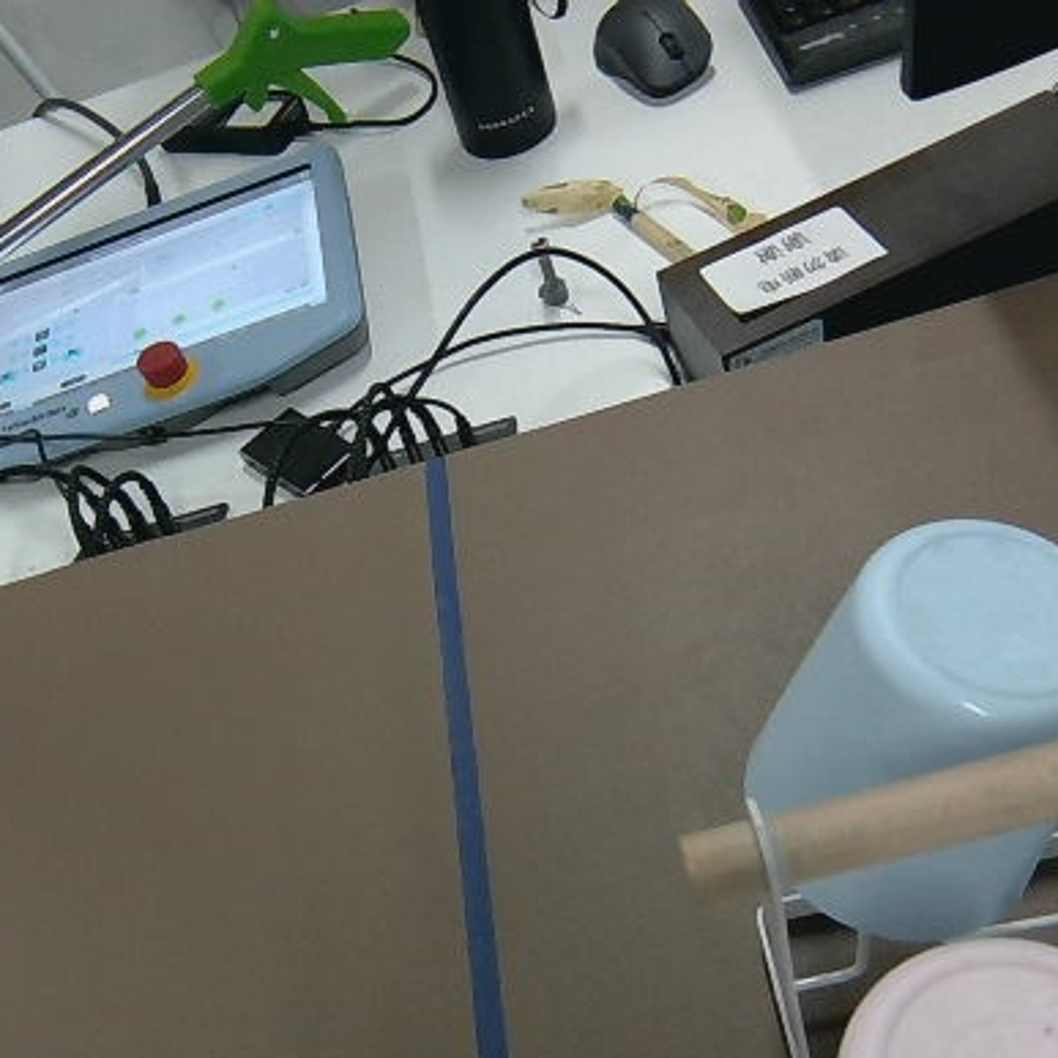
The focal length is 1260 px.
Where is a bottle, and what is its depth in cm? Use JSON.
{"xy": [485, 42], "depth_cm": 82.3}
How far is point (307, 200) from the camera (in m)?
0.863
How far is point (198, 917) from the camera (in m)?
0.465
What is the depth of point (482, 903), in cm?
43.6
